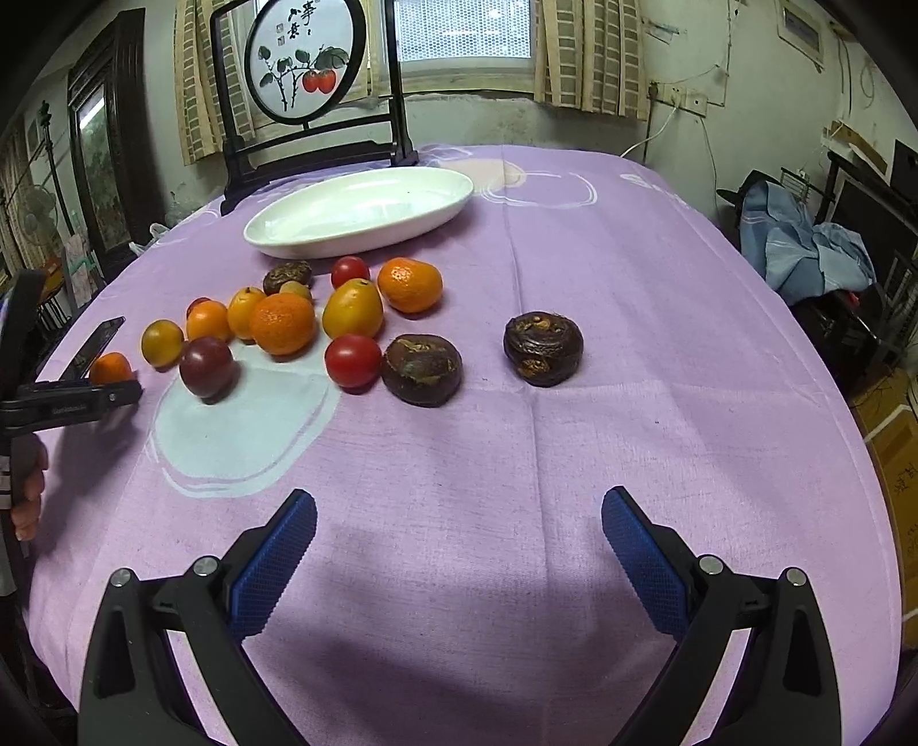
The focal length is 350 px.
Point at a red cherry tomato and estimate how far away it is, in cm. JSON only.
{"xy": [351, 356], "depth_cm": 17.5}
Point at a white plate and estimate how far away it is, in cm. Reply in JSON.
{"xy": [365, 210], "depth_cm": 36.4}
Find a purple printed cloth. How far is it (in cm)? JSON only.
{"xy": [460, 602], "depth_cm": 11.3}
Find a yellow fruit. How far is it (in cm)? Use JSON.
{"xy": [355, 306], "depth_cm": 19.0}
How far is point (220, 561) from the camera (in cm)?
6.4
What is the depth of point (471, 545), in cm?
12.8
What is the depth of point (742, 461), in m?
0.136
